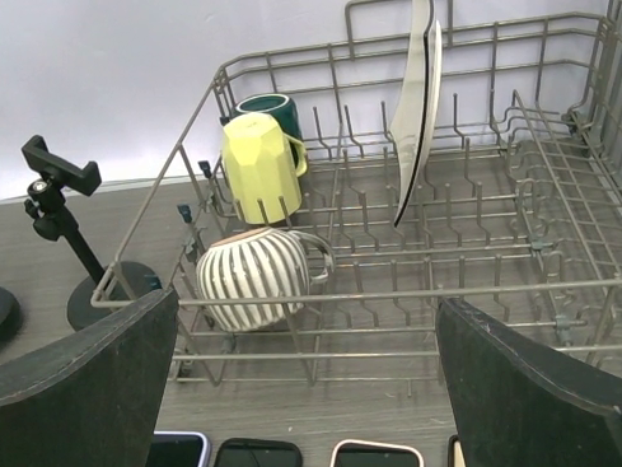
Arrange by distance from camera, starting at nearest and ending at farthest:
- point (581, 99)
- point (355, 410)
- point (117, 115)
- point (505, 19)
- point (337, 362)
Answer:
point (355, 410)
point (337, 362)
point (505, 19)
point (581, 99)
point (117, 115)

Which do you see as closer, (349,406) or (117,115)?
(349,406)

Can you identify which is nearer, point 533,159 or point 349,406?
point 349,406

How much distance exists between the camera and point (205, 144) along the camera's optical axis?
2.595 ft

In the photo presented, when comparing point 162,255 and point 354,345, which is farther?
point 162,255

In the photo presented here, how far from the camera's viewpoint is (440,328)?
0.468ft

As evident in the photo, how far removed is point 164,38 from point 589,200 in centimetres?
58.2

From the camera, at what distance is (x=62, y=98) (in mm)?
748

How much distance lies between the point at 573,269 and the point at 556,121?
27.4cm

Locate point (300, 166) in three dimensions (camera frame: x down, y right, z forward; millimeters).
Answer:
(-87, -13, 648)

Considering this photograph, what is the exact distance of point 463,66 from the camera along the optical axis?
2.214ft

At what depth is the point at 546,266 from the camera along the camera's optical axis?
50.0cm

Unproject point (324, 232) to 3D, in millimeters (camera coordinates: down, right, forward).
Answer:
(-1, 17, 619)

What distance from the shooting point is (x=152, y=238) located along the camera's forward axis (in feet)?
2.237

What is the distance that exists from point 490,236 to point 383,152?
201mm

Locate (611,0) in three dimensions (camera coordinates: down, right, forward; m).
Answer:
(-0.276, 0.356, 0.592)

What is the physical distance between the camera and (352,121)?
744 mm

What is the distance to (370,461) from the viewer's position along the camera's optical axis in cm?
39.8

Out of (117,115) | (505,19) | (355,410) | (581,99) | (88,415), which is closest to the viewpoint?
(88,415)

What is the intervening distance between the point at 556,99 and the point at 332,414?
20.89 inches

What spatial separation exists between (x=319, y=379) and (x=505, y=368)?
1.300 ft

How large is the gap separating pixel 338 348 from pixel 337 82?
1.275 ft

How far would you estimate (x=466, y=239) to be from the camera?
0.573 metres
